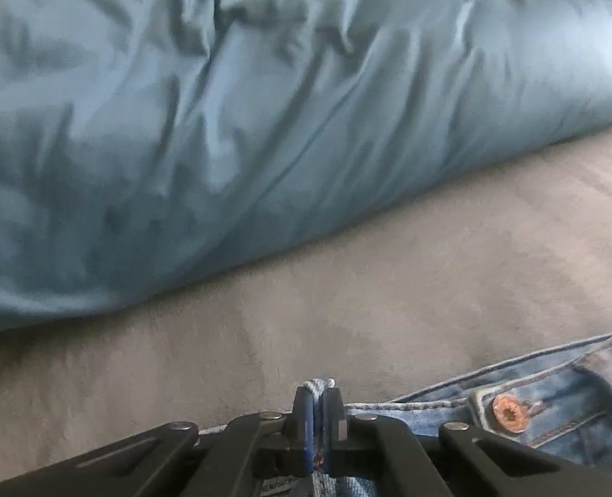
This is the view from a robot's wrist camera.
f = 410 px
48cm — is the big teal duvet at (210,110) closer than that to the camera? True or false? True.
Tell me the distance between the camera and the bed at (432,271). 23.4cm.
How far back from the lens is the spot at (521,133)? 30.2cm.
What's the depth to the spot at (278,76)? 25.1cm.
Depth reading at the spot at (367,305)? 22.2cm.
